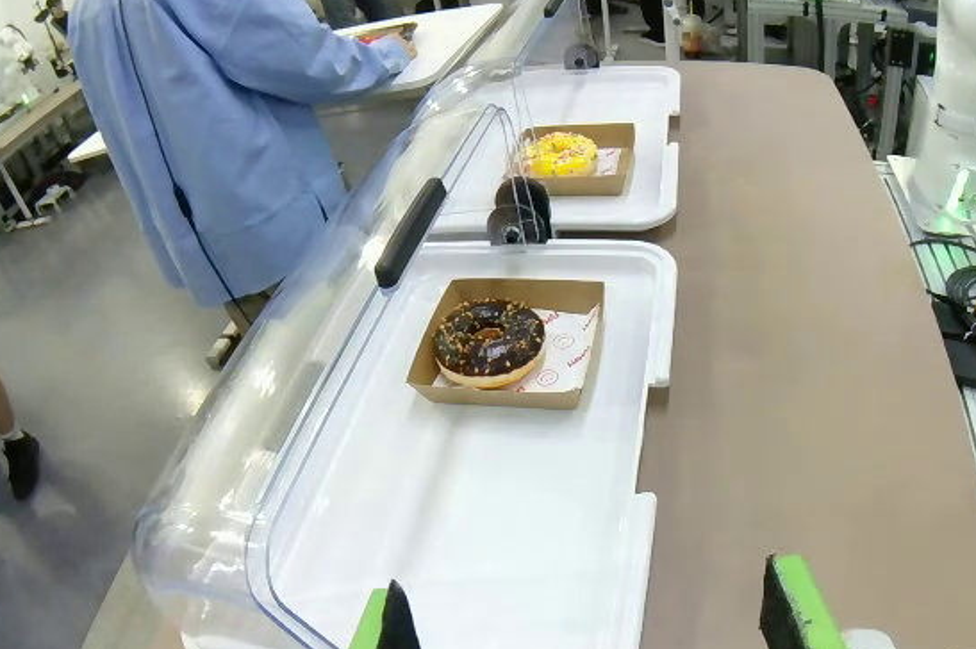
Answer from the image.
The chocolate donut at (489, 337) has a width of 9 cm.
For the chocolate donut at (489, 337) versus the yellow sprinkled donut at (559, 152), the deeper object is the yellow sprinkled donut.
